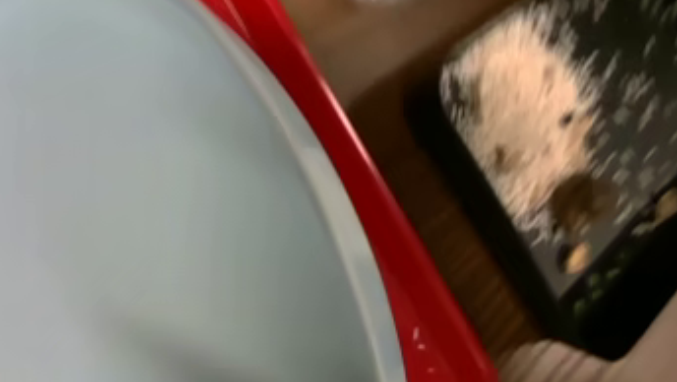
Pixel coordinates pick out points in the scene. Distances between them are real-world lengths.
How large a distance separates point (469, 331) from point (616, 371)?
121mm

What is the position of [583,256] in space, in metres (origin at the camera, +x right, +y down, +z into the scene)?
(0.142, 0.038, 0.356)

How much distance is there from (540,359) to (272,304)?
0.255 meters

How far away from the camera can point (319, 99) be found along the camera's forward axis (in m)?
0.294

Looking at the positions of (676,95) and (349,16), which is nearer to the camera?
(349,16)

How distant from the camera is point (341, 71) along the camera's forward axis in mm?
311

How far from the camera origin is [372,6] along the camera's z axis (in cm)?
32.2

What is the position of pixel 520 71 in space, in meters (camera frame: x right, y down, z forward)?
(0.102, -0.067, 0.352)

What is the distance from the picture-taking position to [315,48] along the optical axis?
306 mm

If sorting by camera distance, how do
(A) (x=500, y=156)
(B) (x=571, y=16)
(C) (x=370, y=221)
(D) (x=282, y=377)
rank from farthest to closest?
(B) (x=571, y=16), (A) (x=500, y=156), (C) (x=370, y=221), (D) (x=282, y=377)

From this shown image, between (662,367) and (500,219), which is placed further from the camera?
(662,367)

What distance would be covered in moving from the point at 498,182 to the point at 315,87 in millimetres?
113

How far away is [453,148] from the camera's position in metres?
0.308

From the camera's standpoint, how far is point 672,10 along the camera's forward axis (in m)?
0.414

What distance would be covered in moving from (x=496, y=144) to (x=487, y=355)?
11.2 centimetres

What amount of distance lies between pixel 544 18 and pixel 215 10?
0.190 metres

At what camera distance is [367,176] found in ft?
0.983

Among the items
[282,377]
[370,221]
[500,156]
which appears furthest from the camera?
[500,156]

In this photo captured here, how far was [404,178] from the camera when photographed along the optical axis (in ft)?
1.043

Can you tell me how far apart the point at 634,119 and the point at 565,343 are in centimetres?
15.3

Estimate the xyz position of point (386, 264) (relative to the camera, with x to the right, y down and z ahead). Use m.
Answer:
(0.024, 0.036, 0.307)

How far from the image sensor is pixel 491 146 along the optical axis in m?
0.337

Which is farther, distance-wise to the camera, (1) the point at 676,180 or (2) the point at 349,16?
(1) the point at 676,180
